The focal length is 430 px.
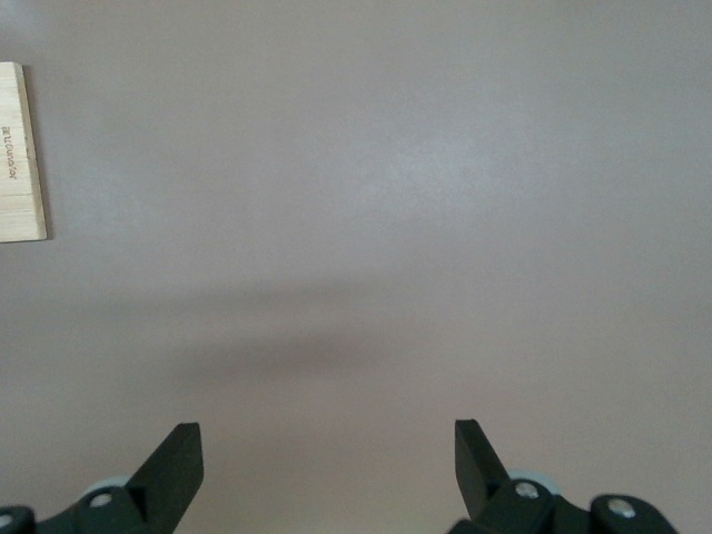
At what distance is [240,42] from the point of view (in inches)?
22.54

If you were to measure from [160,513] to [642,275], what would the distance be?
655 mm

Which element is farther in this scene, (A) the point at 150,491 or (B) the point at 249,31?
(B) the point at 249,31

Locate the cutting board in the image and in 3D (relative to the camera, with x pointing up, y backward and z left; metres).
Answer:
[20,150], at (0.162, -0.585, 0.464)

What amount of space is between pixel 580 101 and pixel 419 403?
469 mm

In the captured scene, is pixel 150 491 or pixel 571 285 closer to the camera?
pixel 150 491

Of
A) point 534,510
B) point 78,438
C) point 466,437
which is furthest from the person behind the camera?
point 78,438

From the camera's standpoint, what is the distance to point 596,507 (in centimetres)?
9.7

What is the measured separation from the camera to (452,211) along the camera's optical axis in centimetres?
59.1

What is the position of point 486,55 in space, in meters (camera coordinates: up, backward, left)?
(0.282, -0.565, -0.169)

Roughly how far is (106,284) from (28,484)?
1.119ft

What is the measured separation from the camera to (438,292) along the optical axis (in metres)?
0.604

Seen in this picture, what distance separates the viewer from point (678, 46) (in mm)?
556

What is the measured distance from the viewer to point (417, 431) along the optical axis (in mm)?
628

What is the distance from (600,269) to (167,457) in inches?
24.11

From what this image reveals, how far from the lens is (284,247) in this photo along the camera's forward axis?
0.603 m

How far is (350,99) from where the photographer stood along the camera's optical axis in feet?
1.892

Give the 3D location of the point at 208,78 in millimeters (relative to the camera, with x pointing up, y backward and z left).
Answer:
(258, -579, 203)
